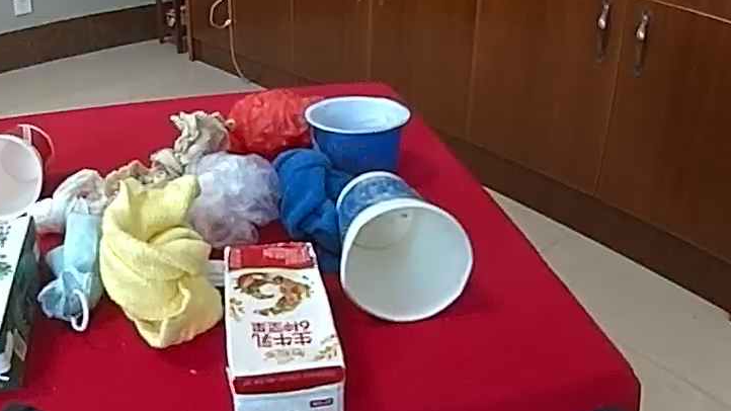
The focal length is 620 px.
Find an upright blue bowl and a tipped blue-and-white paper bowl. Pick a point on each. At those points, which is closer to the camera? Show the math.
Upright blue bowl: pixel (357, 137), depth: about 47.9 cm
Tipped blue-and-white paper bowl: pixel (403, 248), depth: about 34.8 cm
Compare the depths: 34.8 < 47.9
Closer to the camera: tipped blue-and-white paper bowl
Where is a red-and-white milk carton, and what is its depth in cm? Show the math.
Position in the image: (283, 339)
Edges: (225, 340), (337, 331)
Span in pixels = sqrt((337 - 225)^2 + (340 - 331)^2) = 112 px
Physical span: about 5.3 cm
Depth = focal length * physical span / span in pixels = 620 * 5.3 / 112 = 29.3 cm
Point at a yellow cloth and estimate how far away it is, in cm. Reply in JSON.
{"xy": [160, 263], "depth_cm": 32.3}
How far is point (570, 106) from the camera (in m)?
1.26
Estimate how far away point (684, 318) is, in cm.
107.1
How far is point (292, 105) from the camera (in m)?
0.54
